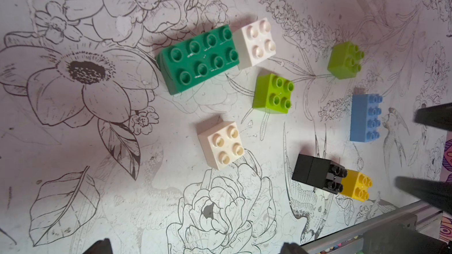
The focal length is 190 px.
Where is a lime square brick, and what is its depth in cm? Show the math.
Location: (274, 88)
Edges: (255, 90), (290, 96)
Apparent span = sqrt((290 - 255)^2 + (96 - 90)^2) = 36 px
Real span ≈ 3.6 cm
Depth = focal length * real span / apparent span = 190 * 3.6 / 36 = 19.0 cm
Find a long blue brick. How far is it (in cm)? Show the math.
Location: (365, 109)
Edges: (364, 141), (367, 94)
Apparent span = sqrt((367 - 364)^2 + (141 - 94)^2) = 47 px
Real span ≈ 6.2 cm
Depth = focal length * real span / apparent span = 190 * 6.2 / 47 = 25.1 cm
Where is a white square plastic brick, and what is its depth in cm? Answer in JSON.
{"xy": [256, 45], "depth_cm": 17.4}
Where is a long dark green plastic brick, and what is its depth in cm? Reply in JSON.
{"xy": [194, 60], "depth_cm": 15.0}
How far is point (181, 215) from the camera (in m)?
0.18
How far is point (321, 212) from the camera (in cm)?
27.8
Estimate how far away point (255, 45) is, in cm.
17.3
